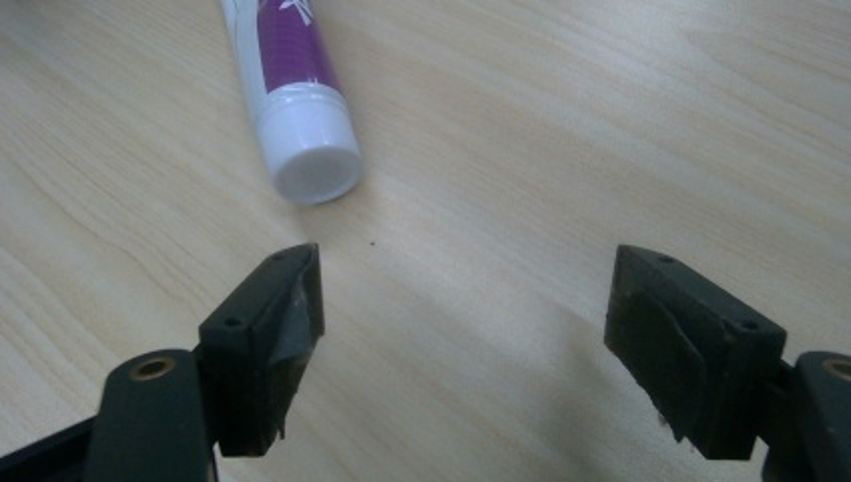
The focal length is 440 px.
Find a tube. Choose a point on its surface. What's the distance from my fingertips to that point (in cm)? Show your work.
Where the fingertips would meet: at (459, 266), depth ≈ 11.2 cm
Tube: at (294, 97), depth ≈ 12.1 cm
Ahead = object depth - fingertip depth = 12.1 - 11.2 = 0.9 cm
Right of the fingertips ≈ -4.5 cm
Down from the fingertips ≈ -4.6 cm
Straight-line distance = √(ahead² + right² + down²) = √(0.9² + (-4.5)² + (-4.6)²) = 6.5 cm
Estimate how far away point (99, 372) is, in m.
0.126
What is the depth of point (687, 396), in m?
0.071
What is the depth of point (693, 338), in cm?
7.0
